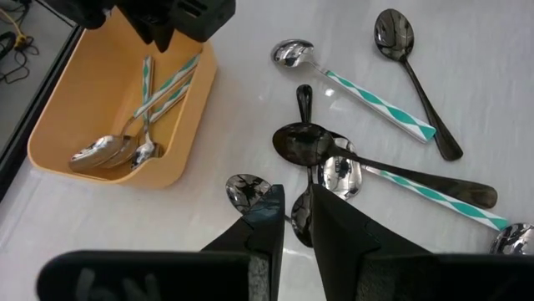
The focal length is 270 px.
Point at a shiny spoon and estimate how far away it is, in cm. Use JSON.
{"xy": [292, 53], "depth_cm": 32.2}
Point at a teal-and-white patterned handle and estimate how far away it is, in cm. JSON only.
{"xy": [421, 130], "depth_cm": 26.1}
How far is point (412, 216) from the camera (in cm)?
24.8
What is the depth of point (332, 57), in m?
0.322
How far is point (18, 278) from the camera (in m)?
0.320
